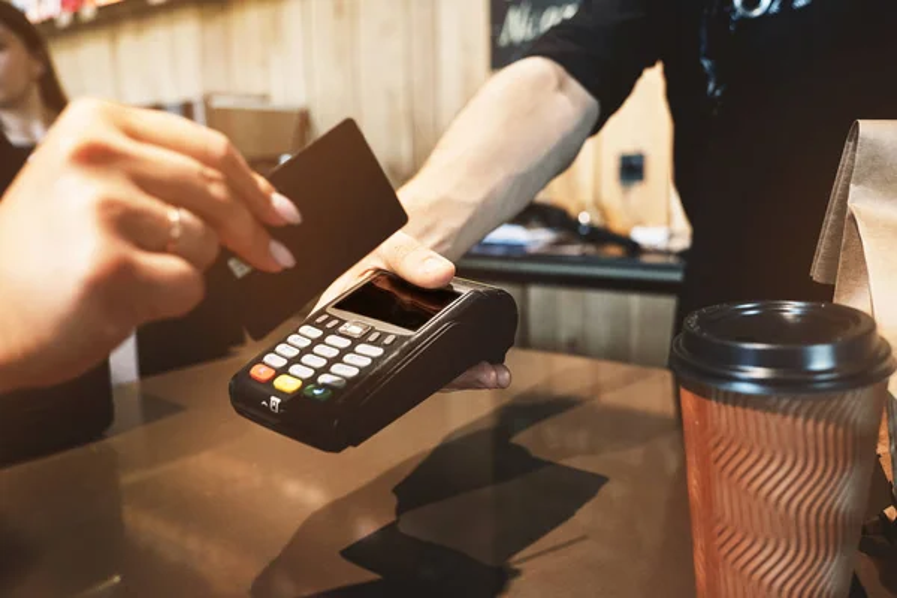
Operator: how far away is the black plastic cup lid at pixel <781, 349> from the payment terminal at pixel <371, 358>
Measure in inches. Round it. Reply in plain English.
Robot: Straight-line distance, the payment terminal at pixel <371, 358> to the black plastic cup lid at pixel <781, 349>: 8 inches.
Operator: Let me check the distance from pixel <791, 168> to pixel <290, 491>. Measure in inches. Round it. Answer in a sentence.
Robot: A straight line from pixel <791, 168> to pixel <290, 491> would be 17 inches long.
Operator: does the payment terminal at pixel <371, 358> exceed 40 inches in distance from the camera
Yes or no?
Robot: No.
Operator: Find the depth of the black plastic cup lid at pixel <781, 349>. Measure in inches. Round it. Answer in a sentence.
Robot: The distance from the camera to the black plastic cup lid at pixel <781, 349> is 18 inches.
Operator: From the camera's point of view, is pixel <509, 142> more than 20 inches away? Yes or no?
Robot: Yes.
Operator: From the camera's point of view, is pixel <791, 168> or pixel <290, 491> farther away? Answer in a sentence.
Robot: Of pixel <290, 491> and pixel <791, 168>, the camera is farther from pixel <791, 168>.
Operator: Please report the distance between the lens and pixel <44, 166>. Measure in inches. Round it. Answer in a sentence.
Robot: From where the picture was taken, pixel <44, 166> is about 19 inches away.
